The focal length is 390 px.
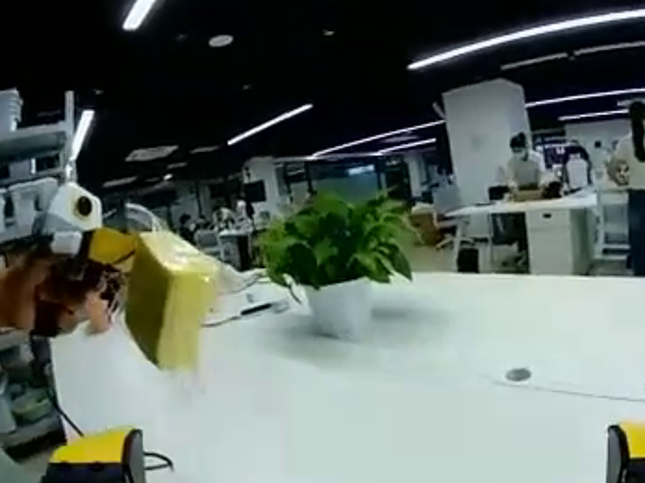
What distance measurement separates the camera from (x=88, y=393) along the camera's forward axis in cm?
73.4

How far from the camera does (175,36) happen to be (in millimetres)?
2973

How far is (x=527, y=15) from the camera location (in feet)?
9.921

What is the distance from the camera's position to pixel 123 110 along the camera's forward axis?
13.378ft

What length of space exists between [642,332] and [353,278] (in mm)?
608

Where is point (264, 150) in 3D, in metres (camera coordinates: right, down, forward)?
(-0.948, -1.442, 6.070)

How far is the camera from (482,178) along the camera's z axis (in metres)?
5.067

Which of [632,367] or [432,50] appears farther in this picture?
[432,50]

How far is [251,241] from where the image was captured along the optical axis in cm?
582.6

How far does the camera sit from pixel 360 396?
579 mm

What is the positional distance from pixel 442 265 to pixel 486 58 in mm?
2722

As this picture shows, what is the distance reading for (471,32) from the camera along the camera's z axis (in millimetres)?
3472

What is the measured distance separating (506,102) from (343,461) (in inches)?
215.06

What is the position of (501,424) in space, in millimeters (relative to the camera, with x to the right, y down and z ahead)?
(222, 234, 418)

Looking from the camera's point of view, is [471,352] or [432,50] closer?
[471,352]

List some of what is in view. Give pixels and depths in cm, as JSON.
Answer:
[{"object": "potted plant", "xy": [336, 256], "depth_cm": 82.9}]

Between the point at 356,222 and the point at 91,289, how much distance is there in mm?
586

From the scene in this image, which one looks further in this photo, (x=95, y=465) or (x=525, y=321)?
(x=525, y=321)
